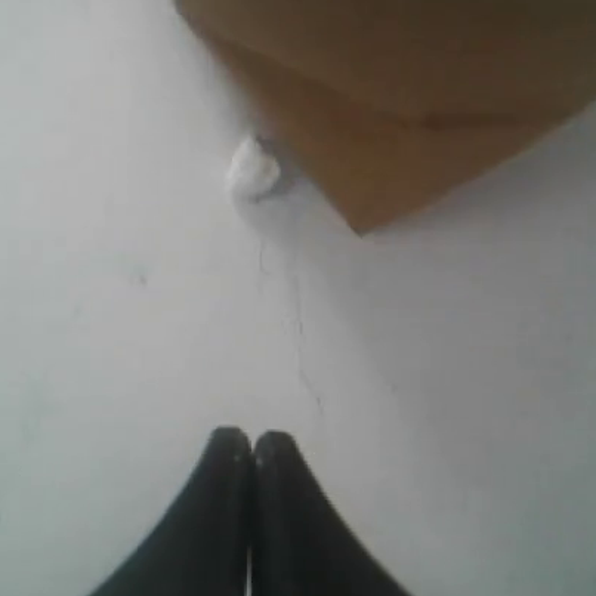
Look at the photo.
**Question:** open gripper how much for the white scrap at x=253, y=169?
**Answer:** 2.1 cm

